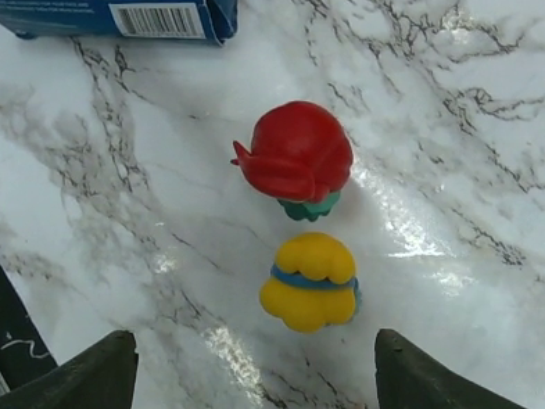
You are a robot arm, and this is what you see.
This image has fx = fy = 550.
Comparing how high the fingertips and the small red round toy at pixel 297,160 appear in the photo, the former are lower.
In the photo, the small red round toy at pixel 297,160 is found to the right of the gripper.
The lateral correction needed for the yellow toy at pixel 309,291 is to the right.
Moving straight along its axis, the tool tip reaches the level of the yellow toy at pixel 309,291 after 19mm.
